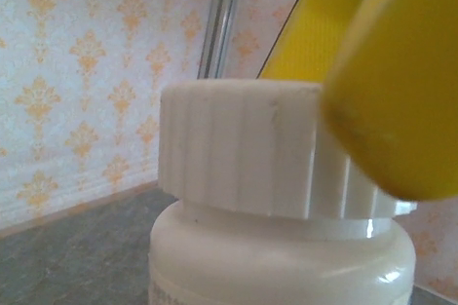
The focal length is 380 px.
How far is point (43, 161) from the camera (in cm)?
50.8
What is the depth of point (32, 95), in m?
0.461
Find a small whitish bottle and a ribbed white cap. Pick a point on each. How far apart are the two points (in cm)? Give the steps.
Small whitish bottle: pixel (282, 261), depth ≈ 5.1 cm
Ribbed white cap: pixel (247, 147), depth ≈ 4.8 cm
Gap in the image plane ≈ 1.5 cm
Depth gap = 5.1 - 4.8 = 0.3 cm
Total distance = sqrt(gap in the image plane^2 + depth gap^2) = sqrt(1.5^2 + 0.3^2) = 1.5 cm
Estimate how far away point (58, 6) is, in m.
0.450
